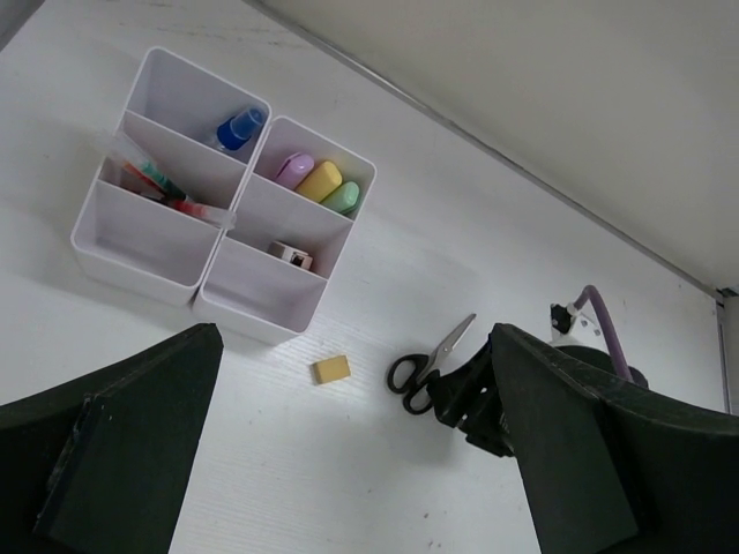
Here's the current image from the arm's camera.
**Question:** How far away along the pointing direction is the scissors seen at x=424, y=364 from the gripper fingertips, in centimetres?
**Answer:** 16.6 centimetres.

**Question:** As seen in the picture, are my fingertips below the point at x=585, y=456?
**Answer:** No.

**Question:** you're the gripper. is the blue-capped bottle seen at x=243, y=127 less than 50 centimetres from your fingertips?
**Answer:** Yes.

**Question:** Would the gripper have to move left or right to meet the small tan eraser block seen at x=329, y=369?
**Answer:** Left.

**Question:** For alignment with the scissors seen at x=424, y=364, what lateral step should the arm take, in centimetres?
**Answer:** 6.4 centimetres to the right.

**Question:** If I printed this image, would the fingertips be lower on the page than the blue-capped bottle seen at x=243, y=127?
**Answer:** Yes.

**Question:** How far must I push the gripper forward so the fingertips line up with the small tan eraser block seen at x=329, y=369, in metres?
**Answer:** 0.134 metres.

